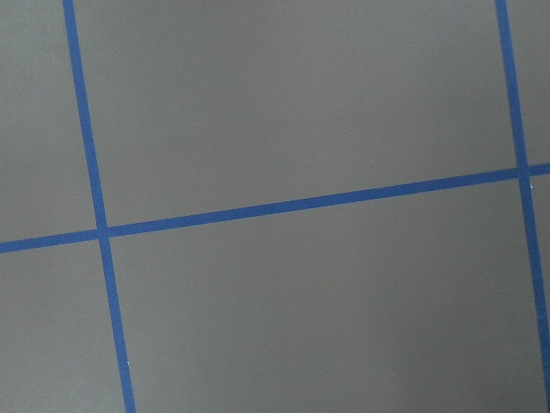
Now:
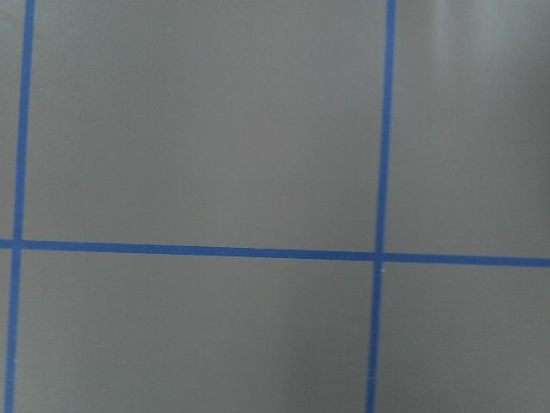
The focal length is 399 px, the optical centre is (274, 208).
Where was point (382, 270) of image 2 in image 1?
[531, 187]
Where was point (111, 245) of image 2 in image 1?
[208, 215]
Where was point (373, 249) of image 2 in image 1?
[515, 165]
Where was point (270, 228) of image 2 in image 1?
[387, 161]
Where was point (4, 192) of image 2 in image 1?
[78, 177]
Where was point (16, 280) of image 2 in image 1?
[111, 274]
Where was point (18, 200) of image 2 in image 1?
[95, 184]
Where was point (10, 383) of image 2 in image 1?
[126, 388]
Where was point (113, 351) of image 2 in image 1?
[232, 334]
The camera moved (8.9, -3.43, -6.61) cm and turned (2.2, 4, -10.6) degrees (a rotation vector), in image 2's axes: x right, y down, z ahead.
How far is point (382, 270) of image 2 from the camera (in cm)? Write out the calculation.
In image 1: (531, 187)
Lens distortion: small
Without the rotation = (531, 187) rotated by (-2.2, -4, 10.6) degrees = (492, 246)
Disparity in x = 492 - 382 = 110 px
Pixels from centre = 492 - 274 = 218 px
Depth = (focal length * move right - pixels from centre * move ahead) / disparity = (399 * 8.9 - 218 * (-6.61)) / 110 = (3551.1 - (-1440.98)) / 110 = 4992.08 / 110 = 45.4 cm
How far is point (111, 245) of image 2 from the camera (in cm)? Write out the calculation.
In image 1: (208, 215)
Lens distortion: small
Without the rotation = (208, 215) rotated by (-2.2, -4, 10.6) degrees = (177, 215)
Disparity in x = 177 - 111 = 66 px
Pixels from centre = 177 - 274 = -97 px
Depth = (focal length * move right - pixels from centre * move ahead) / disparity = (399 * 8.9 - (-97) * (-6.61)) / 66 = (3551.1 - 641.17) / 66 = 2909.93 / 66 = 44.1 cm
